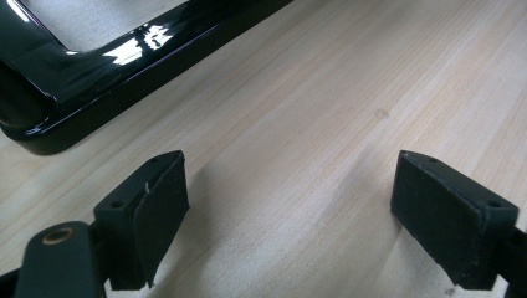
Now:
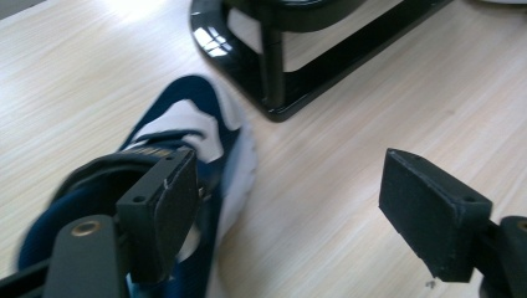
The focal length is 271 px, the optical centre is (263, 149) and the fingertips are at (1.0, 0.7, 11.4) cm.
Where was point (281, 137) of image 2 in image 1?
[46, 186]
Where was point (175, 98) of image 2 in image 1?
out of view
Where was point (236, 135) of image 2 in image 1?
out of view
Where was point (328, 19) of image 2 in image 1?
out of view
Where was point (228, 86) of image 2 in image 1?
out of view
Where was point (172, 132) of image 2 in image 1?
out of view
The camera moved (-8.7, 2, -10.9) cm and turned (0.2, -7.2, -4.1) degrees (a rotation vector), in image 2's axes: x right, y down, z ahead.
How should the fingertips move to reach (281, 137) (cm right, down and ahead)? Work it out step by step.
Same point in image 1: (46, 186)
Lens distortion: small
With the camera's turn undone = (46, 186) rotated by (-0.2, 7.2, 4.1) degrees = (95, 171)
Shift in x = 95 - 281 = -186 px
Pixels from centre = 95 - 263 = -168 px
Depth = (focal length × move right - pixels from centre × move ahead) / shift = (271 × (-8.7) - (-168) × (-10.9)) / (-186) = (-2357.7 - 1831.2) / (-186) = -4188.9 / (-186) = 22.5 cm
Right of the camera = (x - centre x) × depth / focal length = (281 - 263) × 22.5 / 271 = 1.5 cm
Down from the camera = (y - centre y) × depth / focal length = (137 - 149) × 22.5 / 271 = -1.0 cm
Offset = (right, down, depth) - fingertips = (1.5, -1.0, 22.5) - (1.0, 0.7, 11.4) = (0.5, -1.7, 11.1) cm
Would the fingertips close on that exact spot? no
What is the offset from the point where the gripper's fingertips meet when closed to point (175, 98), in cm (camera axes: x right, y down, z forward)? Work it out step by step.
Same point in image 1: out of view, so can't triangulate
Estimated depth ≈ 18.8 cm
Right of the camera = (x - centre x) × depth / focal length = (175 - 263) × 18.8 / 271 = -6.1 cm
Down from the camera = (y - centre y) × depth / focal length = (98 - 149) × 18.8 / 271 = -3.5 cm
Offset = (right, down, depth) - fingertips = (-6.1, -3.5, 18.8) - (1.0, 0.7, 11.4) = (-7.1, -4.2, 7.4) cm
Would the fingertips close on that exact spot? no
